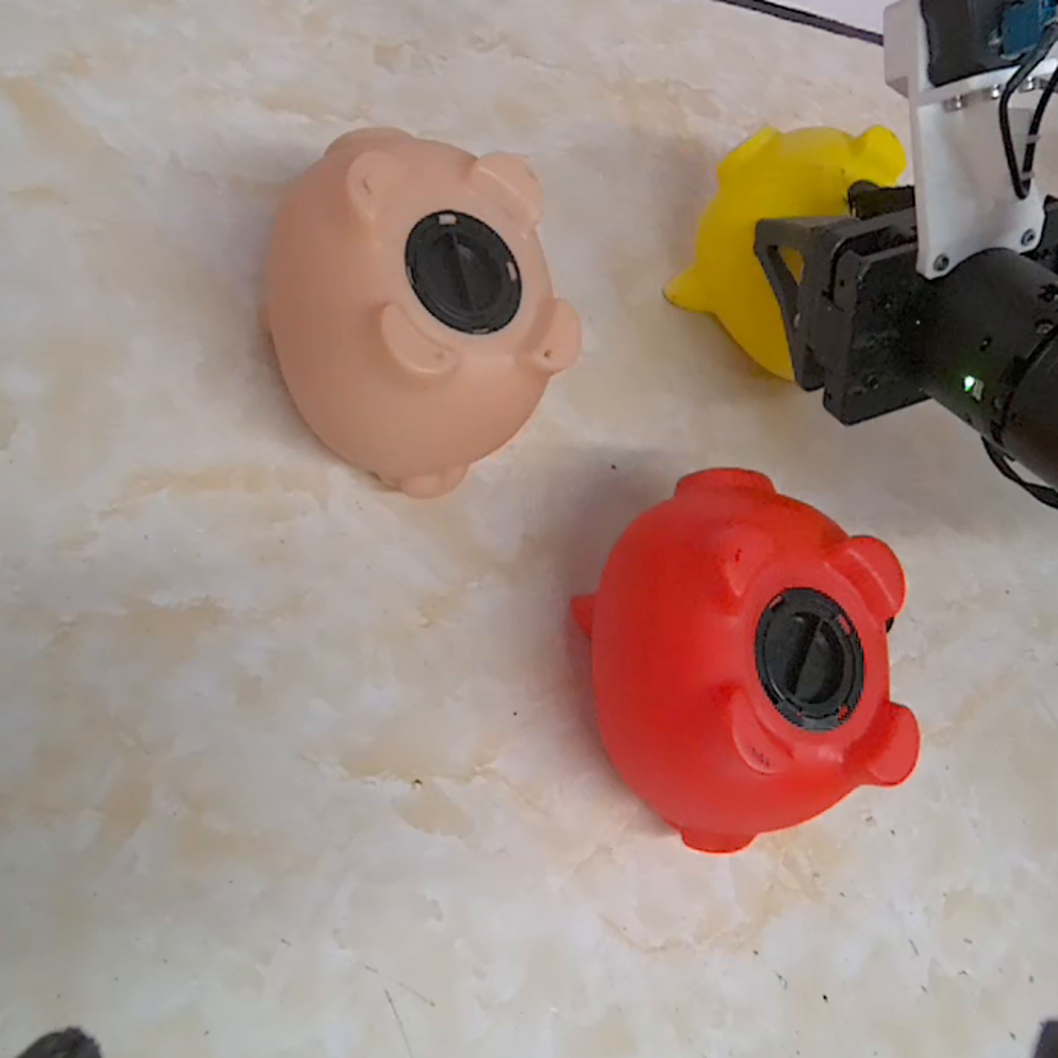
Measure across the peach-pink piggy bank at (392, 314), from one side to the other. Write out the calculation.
Real size ~ 9.9 cm
Edges: (275, 350), (546, 267)
Apparent size = sqrt((546 - 275)**2 + (350 - 267)**2) = 283 px
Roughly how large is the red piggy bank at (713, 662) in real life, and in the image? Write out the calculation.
Real size ~ 11.3 cm
Edges: (597, 711), (904, 583)
Apparent size = sqrt((904 - 597)**2 + (711 - 583)**2) = 333 px
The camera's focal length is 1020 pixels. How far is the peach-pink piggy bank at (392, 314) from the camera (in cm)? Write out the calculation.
Depth = focal length * real size / apparent size = 1020 * 9.9 / 283 = 35.7 cm
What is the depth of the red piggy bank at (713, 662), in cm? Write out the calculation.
Depth = focal length * real size / apparent size = 1020 * 11.3 / 333 = 34.6 cm
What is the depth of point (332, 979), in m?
0.316
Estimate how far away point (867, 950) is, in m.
0.395
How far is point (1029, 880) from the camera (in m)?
0.441
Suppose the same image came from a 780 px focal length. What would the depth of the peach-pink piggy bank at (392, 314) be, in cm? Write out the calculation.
Depth = focal length * real size / apparent size = 780 * 9.9 / 283 = 27.3 cm
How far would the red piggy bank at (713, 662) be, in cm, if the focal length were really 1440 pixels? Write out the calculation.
Depth = focal length * real size / apparent size = 1440 * 11.3 / 333 = 48.9 cm
